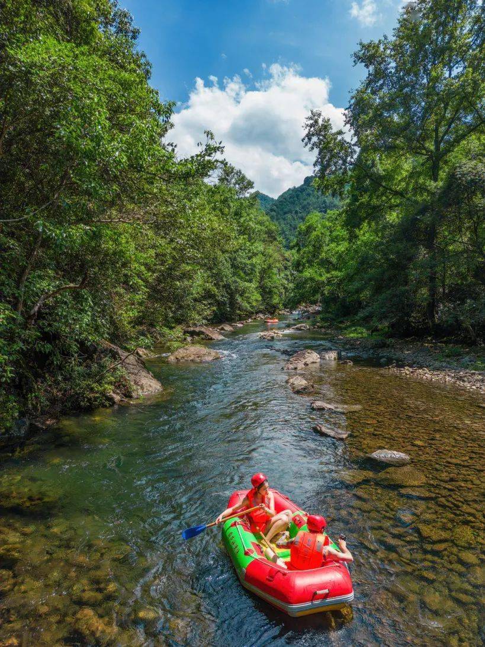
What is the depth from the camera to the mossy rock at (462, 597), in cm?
378.3
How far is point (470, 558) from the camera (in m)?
4.336
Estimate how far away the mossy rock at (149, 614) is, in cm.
366.6
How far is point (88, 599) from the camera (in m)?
3.768
